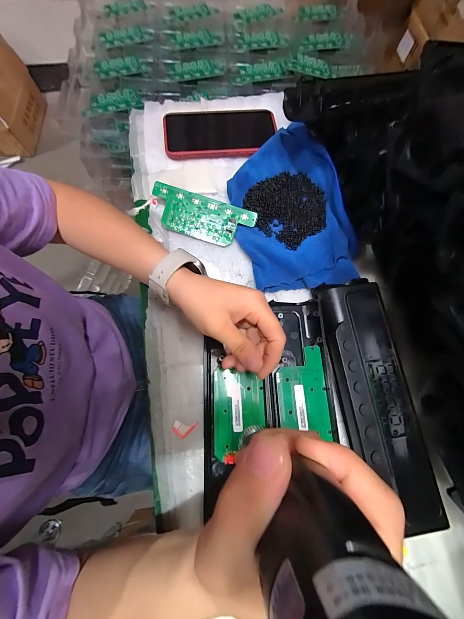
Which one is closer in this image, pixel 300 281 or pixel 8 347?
pixel 8 347

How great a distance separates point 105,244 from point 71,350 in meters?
0.132

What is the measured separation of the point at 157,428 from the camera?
0.279 meters

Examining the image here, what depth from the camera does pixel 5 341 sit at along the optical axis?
223 millimetres

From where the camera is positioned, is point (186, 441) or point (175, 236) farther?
point (175, 236)

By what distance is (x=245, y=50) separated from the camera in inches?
23.09

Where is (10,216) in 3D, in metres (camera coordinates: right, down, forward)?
(-0.226, -0.095, 0.259)

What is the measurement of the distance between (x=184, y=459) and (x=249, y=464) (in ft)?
0.683

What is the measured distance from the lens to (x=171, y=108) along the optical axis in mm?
385

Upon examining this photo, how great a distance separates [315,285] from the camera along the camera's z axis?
316 millimetres

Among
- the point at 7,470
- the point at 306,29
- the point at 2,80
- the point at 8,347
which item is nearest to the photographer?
the point at 7,470

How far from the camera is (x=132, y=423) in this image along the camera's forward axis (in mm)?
433

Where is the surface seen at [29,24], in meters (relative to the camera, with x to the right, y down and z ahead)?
(-0.839, -1.183, 1.055)

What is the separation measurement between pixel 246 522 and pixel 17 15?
181.5cm

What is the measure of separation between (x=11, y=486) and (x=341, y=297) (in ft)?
1.152

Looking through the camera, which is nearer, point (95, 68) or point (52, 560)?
point (52, 560)

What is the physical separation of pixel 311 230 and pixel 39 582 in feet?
1.442

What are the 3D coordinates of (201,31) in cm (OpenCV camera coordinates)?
(-7.2, -64.7, 59.3)

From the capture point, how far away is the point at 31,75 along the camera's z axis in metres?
1.228

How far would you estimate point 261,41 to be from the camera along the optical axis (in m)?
0.586

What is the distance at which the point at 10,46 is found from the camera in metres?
1.109

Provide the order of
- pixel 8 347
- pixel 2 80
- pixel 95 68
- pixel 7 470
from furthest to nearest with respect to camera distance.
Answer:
pixel 2 80 → pixel 95 68 → pixel 8 347 → pixel 7 470

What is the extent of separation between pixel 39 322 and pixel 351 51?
853 mm
